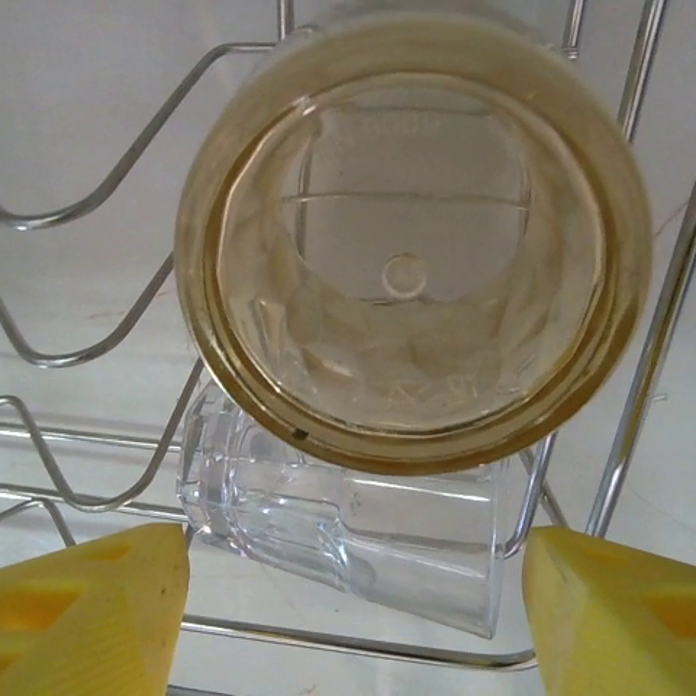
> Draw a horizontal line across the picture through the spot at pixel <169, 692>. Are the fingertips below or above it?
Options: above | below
above
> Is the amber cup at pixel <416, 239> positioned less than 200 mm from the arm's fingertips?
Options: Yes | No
Yes
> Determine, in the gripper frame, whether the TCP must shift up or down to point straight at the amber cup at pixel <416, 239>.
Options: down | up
up
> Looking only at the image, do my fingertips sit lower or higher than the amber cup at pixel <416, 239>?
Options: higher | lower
lower
